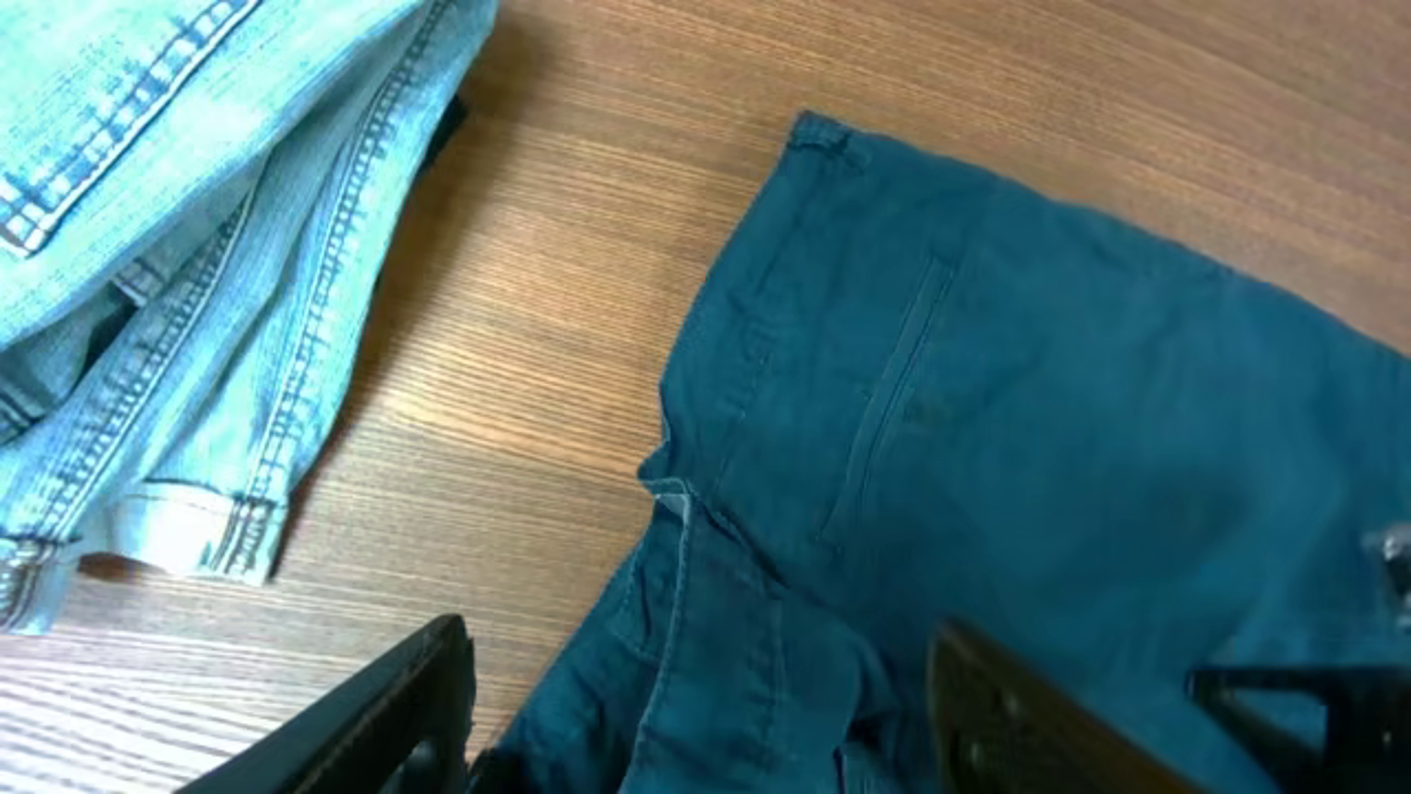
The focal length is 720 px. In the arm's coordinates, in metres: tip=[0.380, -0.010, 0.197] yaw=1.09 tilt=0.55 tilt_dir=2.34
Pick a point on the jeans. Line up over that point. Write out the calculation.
Jeans: at (1021, 428)
Spot straight below the gripper: (612, 508)
Offset right in the picture ≈ 0.187 m
Offset up in the picture ≈ 0.035 m
Picture right, in the arm's axes = (cos(yaw), sin(yaw)) = (cos(1.09), sin(1.09)) = (0.462, 0.887)
Picture up, in the arm's axes = (-sin(yaw), cos(yaw)) = (-0.887, 0.462)
Move = offset right × picture right + offset up × picture up = 0.187 × (0.462, 0.887) + 0.035 × (-0.887, 0.462) = (0.055, 0.182) m
Goal = tip + move = (0.380, -0.010) + (0.055, 0.182) = (0.435, 0.172) m
Distance to move = √(0.055² + 0.182²) = 0.190 m
Already lined up (within 0.02 m)? 0.190 ≥ 0.02, so no
